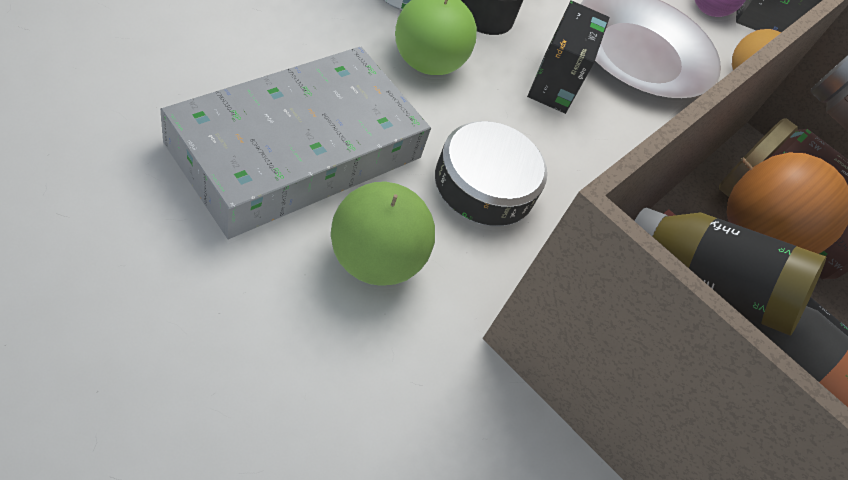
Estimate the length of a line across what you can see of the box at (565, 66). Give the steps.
Physical size ~ 9.2 cm
Edge pixels: (548, 105), (591, 9)
Size in pixels = sqrt((591 - 548)**2 + (105 - 9)**2) = 105 px
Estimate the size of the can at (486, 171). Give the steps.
Physical size ~ 8.2 cm
Edge pixels: (442, 149), (538, 197)
Size in pixels = sqrt((538 - 442)**2 + (197 - 149)**2) = 107 px
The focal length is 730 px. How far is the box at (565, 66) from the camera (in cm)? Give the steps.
Distance from the camera = focal length * physical size / size in pixels = 730 * 9.2 / 105 = 64.0 cm
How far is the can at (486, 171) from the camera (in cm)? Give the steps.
Distance from the camera = focal length * physical size / size in pixels = 730 * 8.2 / 107 = 55.9 cm
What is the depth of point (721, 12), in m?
0.787
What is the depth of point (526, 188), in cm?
55.4
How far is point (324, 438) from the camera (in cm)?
44.7
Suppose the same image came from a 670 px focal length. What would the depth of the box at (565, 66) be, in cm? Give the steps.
Distance from the camera = focal length * physical size / size in pixels = 670 * 9.2 / 105 = 58.7 cm
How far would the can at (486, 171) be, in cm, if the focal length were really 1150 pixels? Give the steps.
Distance from the camera = focal length * physical size / size in pixels = 1150 * 8.2 / 107 = 88.1 cm
